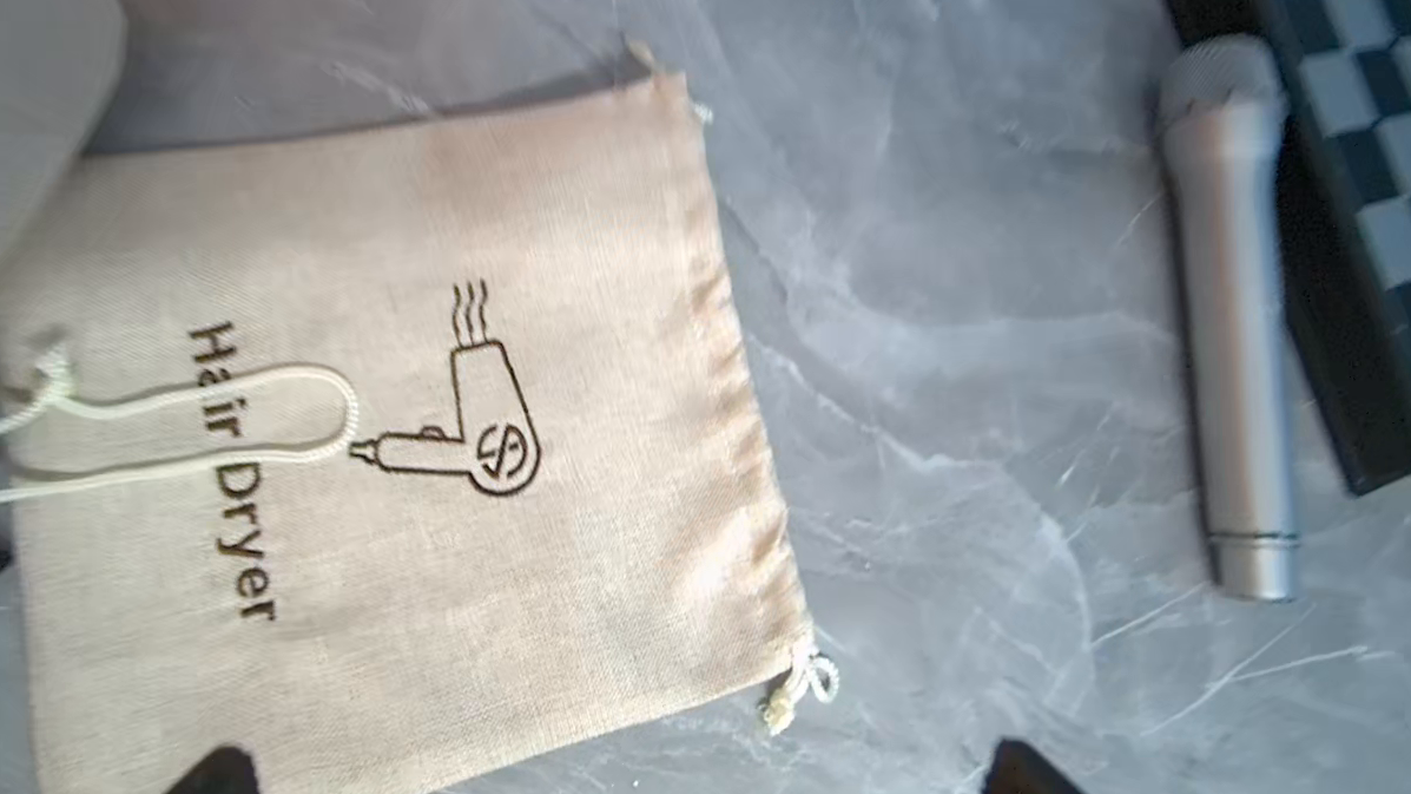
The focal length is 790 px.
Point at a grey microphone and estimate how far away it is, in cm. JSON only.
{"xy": [1219, 93], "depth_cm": 35.6}
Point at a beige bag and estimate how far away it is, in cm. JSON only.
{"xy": [520, 579], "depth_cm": 27.0}
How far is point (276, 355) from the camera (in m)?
0.261
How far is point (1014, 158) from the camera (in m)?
0.368
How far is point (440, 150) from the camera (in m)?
0.288
